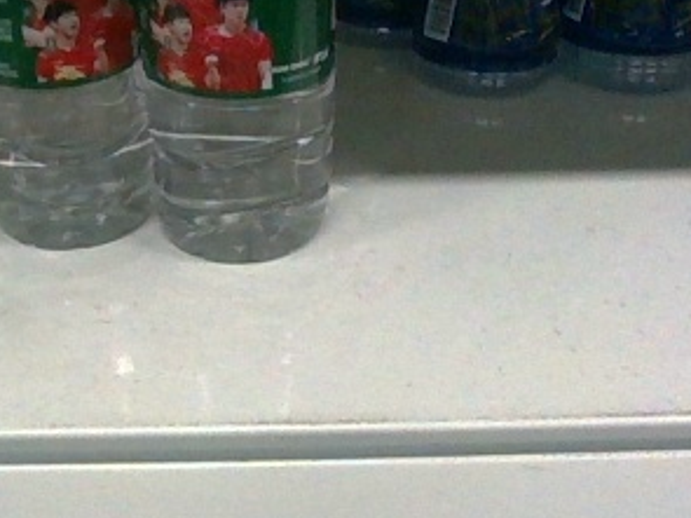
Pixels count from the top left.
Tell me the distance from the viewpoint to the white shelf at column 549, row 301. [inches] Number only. 12.2
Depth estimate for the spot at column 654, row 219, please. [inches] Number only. 13.9
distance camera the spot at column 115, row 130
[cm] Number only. 30.1
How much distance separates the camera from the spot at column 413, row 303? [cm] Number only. 30.3
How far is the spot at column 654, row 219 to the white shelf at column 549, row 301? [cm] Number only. 7.2
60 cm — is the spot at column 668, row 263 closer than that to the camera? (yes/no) yes
